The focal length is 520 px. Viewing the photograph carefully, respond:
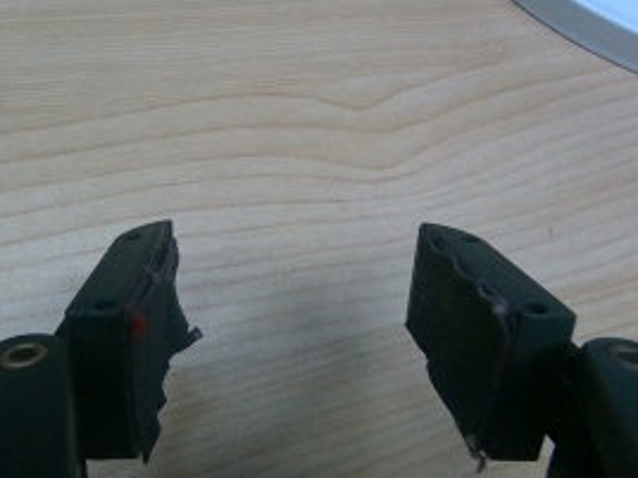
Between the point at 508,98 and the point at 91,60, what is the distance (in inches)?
5.54

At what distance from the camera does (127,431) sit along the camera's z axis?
72 millimetres

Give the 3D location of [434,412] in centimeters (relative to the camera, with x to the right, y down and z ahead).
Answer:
(2.6, 4.0, 12.1)

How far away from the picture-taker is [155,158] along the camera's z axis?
0.147 meters

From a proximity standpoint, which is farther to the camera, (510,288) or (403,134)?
(403,134)

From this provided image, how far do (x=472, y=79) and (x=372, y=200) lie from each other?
0.225 feet

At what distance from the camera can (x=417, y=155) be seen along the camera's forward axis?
164 mm

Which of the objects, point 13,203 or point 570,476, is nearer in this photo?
point 570,476

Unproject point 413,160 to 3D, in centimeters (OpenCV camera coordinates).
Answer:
(2.8, -2.4, 16.3)

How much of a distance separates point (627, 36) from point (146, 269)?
0.639ft

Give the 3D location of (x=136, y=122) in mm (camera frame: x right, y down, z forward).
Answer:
(-56, -36, 153)

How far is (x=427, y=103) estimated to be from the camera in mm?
178

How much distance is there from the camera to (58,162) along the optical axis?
0.140 metres

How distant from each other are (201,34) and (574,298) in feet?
0.472

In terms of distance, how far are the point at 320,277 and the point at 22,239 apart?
7.8 cm

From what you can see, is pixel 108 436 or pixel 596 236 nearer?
pixel 108 436

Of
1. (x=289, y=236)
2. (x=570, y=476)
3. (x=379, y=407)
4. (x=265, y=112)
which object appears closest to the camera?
(x=570, y=476)

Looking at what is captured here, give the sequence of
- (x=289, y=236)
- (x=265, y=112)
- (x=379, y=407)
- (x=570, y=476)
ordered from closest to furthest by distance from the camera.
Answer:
(x=570, y=476) < (x=379, y=407) < (x=289, y=236) < (x=265, y=112)

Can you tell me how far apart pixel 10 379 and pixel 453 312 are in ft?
0.221

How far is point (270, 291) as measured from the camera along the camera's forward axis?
131 millimetres

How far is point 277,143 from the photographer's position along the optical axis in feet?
0.517

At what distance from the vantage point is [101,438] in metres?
0.072

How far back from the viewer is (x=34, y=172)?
0.137 meters
